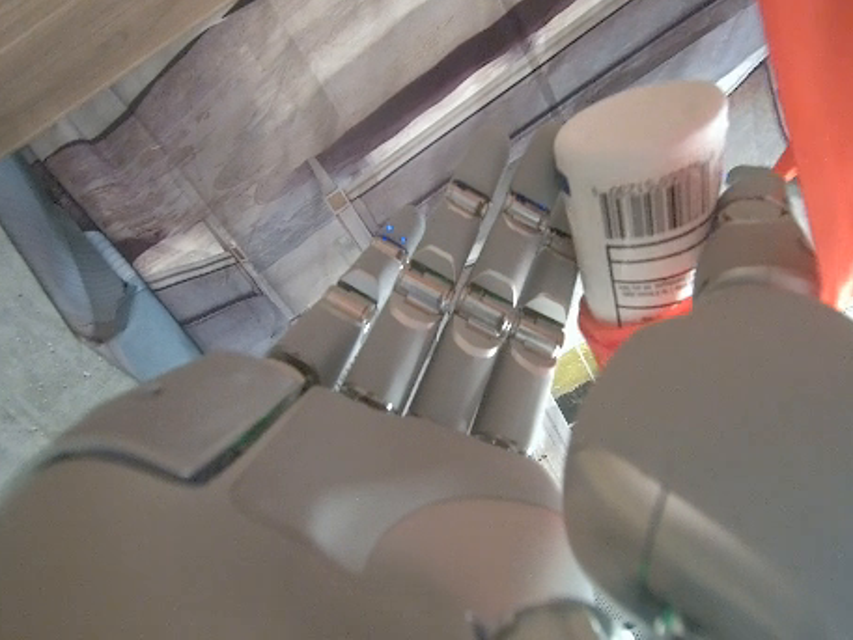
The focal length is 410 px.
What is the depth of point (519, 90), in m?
0.524
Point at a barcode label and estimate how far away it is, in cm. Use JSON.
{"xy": [650, 208], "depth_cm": 9.1}
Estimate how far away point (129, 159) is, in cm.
55.9
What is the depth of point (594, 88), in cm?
51.7
